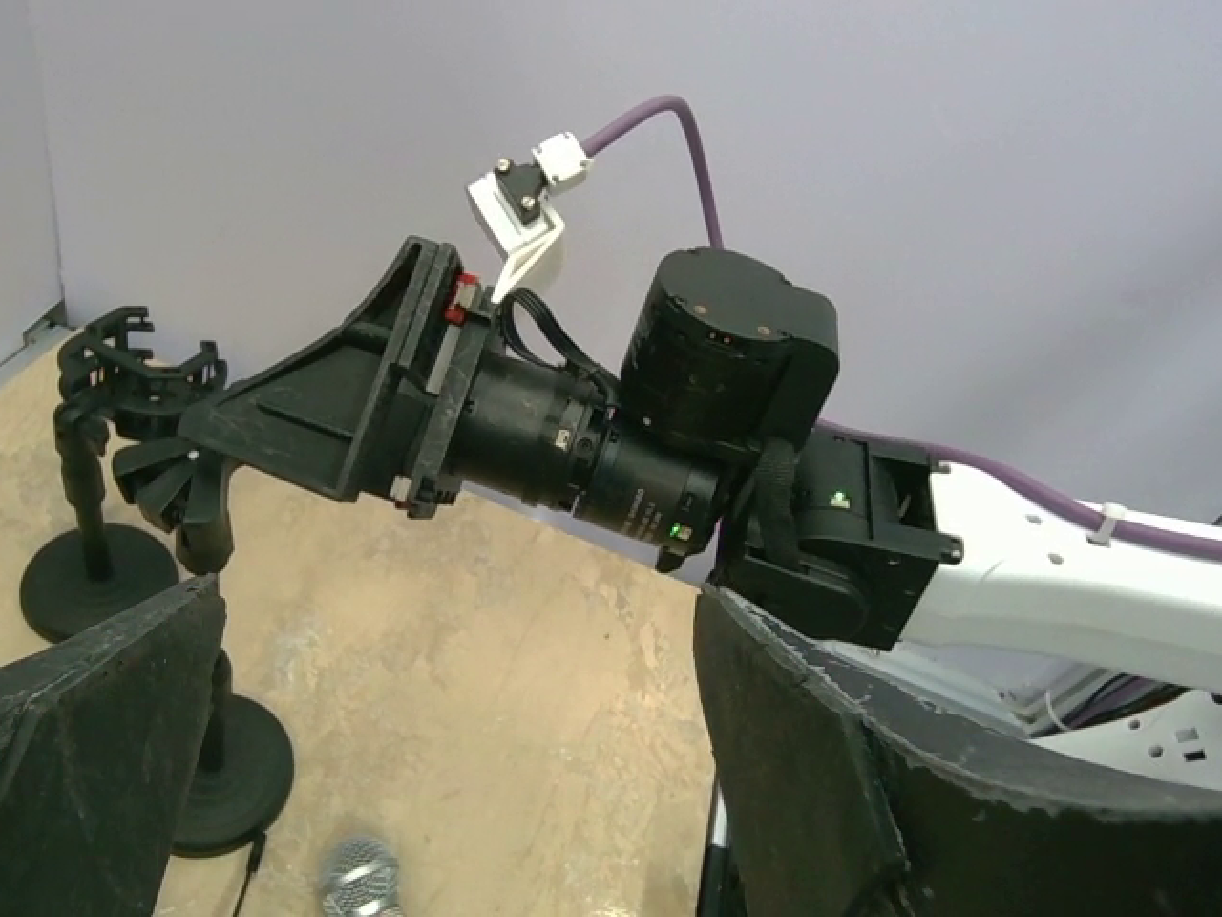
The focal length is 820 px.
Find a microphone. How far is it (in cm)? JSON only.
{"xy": [358, 868], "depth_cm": 53.5}
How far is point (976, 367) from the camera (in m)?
0.60
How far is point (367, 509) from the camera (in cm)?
74.8
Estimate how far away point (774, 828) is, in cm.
10.5
